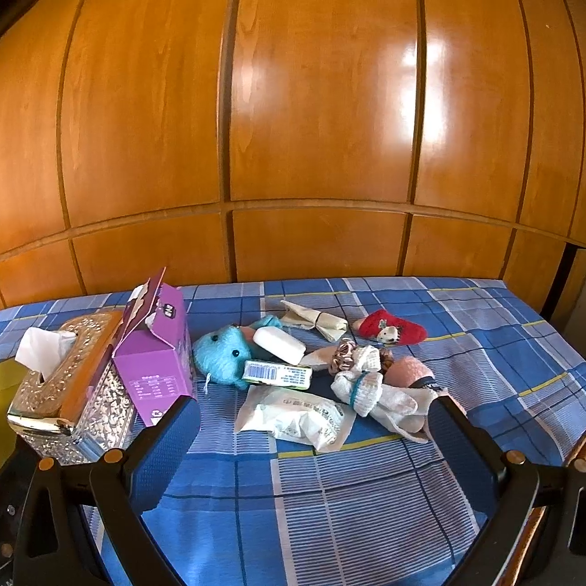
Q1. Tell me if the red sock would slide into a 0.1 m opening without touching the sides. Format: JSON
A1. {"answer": true}

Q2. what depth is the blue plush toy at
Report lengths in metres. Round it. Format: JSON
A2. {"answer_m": 0.30}

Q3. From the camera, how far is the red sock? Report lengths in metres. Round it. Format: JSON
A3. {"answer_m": 0.40}

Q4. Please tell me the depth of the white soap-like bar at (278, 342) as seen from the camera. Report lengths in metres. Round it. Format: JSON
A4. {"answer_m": 0.30}

